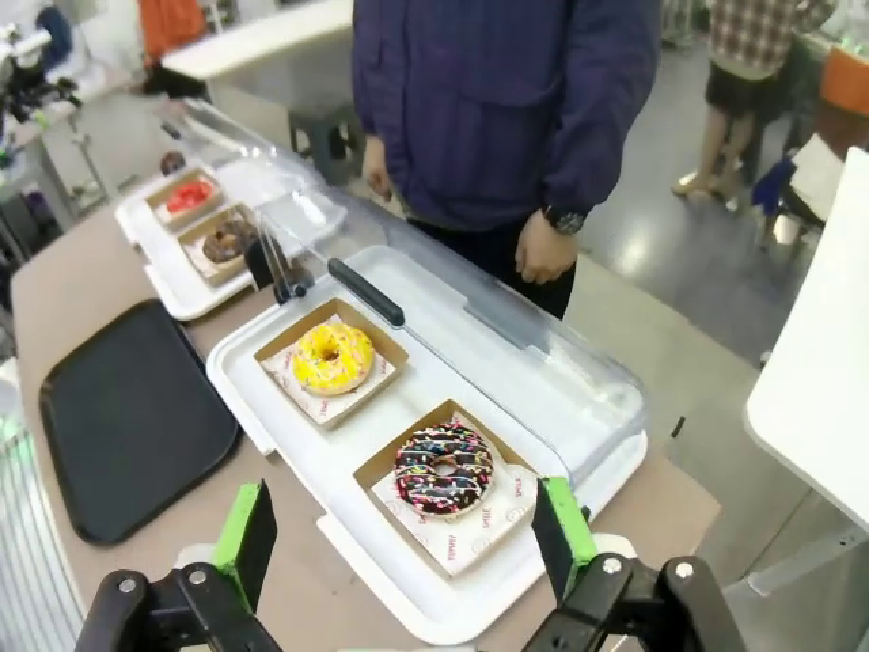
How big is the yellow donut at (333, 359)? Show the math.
Actual size ≈ 9.1 cm
Edges: (293, 359), (372, 359)
Size in the image = 372 − 293 = 79 px
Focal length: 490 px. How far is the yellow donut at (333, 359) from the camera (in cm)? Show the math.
Depth = focal length × actual size / size in the image = 490 × 9.1 / 79 = 56.4 cm
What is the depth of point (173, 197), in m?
0.816
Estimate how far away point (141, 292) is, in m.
0.699
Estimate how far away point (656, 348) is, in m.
1.638
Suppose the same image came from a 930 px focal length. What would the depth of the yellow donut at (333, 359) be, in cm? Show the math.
Depth = focal length × actual size / size in the image = 930 × 9.1 / 79 = 107.1 cm
